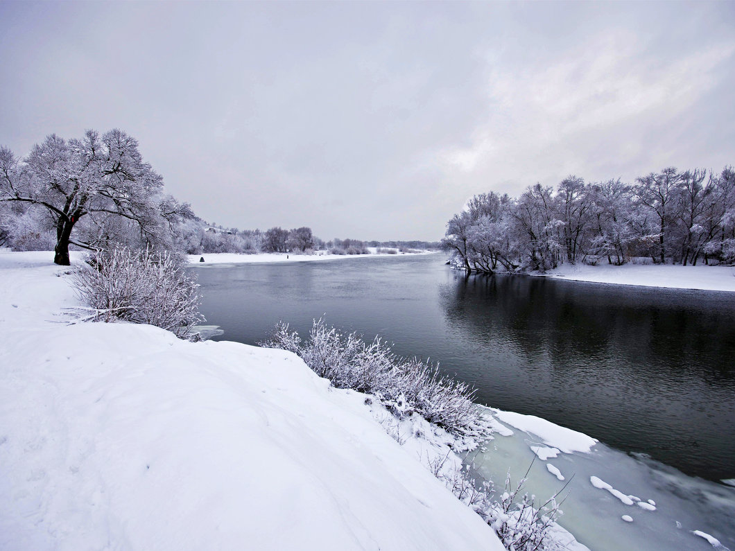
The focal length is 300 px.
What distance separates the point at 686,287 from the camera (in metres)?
29.1

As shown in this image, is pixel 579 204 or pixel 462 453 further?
pixel 579 204

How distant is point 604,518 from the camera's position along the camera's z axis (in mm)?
4885

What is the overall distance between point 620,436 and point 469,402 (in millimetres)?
4061

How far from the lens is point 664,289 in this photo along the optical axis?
29.2 meters

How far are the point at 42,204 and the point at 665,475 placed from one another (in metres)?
26.8

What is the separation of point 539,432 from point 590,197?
1746 inches

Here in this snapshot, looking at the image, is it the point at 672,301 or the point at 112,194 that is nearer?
the point at 112,194

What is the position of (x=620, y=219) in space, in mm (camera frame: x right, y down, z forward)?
(34248, -7536, 40298)

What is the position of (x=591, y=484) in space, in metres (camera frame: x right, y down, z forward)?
(4.27, 3.99, 5.67)

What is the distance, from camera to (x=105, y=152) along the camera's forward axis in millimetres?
16203

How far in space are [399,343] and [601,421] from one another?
7.14m

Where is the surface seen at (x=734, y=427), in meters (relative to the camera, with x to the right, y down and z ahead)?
(9.69, 4.03, 7.88)

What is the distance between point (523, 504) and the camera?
505 centimetres

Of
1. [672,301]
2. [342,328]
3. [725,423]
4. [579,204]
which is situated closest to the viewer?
[725,423]

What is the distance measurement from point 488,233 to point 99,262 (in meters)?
43.3

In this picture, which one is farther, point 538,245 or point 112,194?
point 538,245

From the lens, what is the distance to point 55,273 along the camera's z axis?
521 inches

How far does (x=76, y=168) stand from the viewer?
1428 centimetres

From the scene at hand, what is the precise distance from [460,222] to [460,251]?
440 cm

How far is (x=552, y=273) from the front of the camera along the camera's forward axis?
41.4m

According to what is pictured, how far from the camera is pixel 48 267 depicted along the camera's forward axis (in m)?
15.0

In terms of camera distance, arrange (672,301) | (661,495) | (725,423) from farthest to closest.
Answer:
1. (672,301)
2. (725,423)
3. (661,495)
